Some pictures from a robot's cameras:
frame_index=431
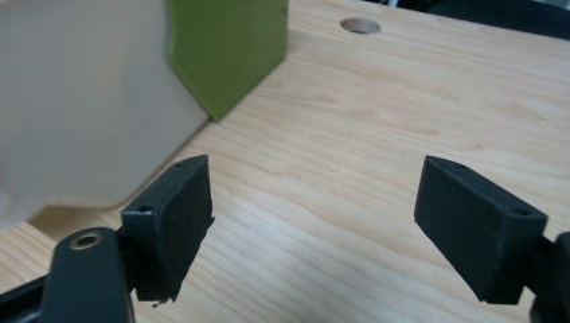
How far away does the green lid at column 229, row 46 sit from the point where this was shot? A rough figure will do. 201 millimeters
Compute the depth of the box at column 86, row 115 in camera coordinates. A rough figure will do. 132 millimeters
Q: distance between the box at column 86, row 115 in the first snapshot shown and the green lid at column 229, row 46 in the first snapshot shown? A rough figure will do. 104 millimeters
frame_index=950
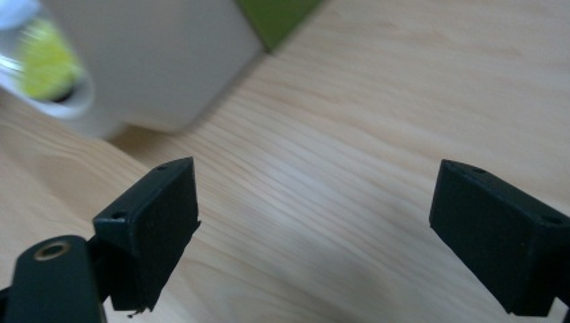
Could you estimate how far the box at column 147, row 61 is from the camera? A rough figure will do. 142 millimeters
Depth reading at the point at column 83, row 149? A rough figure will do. 187 millimeters
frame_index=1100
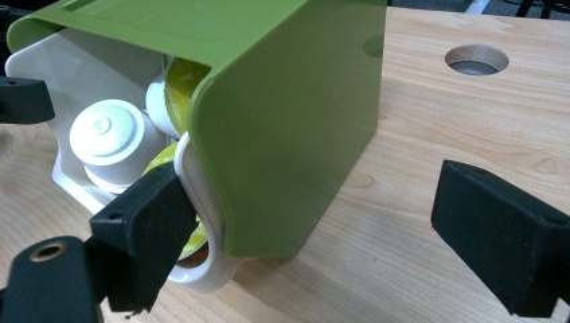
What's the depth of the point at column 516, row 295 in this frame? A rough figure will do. 65 millimeters
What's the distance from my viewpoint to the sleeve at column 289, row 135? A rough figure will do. 120 millimeters
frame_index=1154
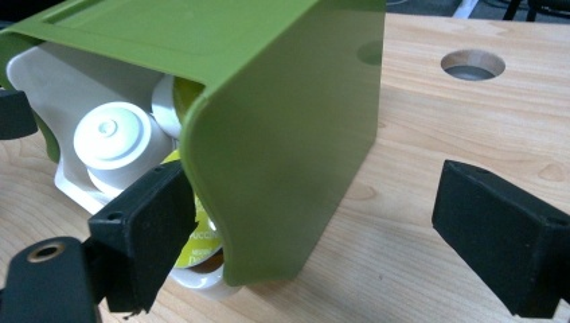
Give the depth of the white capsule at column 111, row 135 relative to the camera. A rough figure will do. 139 millimeters
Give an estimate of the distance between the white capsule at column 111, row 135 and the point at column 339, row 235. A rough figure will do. 135 millimeters
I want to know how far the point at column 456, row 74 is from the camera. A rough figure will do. 276 millimeters
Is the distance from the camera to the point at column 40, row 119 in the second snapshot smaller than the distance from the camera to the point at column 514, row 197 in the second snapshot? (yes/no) No
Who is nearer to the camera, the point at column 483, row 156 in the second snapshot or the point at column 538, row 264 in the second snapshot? The point at column 538, row 264 in the second snapshot
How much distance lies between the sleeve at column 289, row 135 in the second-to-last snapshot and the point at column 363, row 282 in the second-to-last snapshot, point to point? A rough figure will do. 95 millimeters
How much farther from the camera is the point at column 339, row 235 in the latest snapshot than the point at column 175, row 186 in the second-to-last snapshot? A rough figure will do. 100 millimeters
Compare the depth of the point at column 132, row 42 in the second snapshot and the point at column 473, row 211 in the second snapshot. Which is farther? The point at column 132, row 42 in the second snapshot
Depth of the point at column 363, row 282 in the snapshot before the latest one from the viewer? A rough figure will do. 159 millimeters
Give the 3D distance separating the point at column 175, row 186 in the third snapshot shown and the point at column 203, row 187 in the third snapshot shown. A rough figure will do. 13 millimeters
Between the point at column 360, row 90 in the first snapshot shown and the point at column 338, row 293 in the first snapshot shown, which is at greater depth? The point at column 360, row 90 in the first snapshot shown
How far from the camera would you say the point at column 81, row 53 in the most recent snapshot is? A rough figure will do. 155 millimeters
